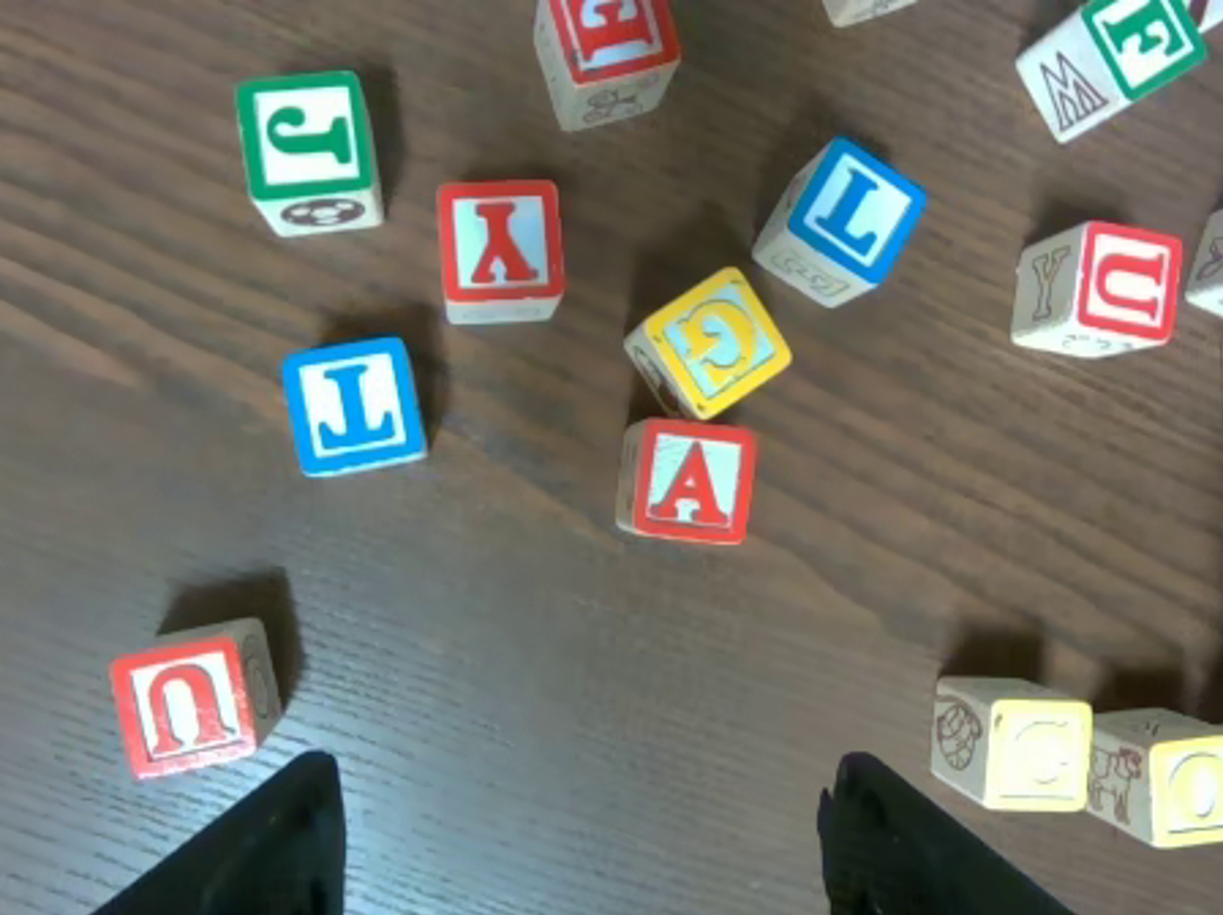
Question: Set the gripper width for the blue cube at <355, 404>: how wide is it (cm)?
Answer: 3.0

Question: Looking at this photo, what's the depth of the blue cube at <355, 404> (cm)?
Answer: 21.7

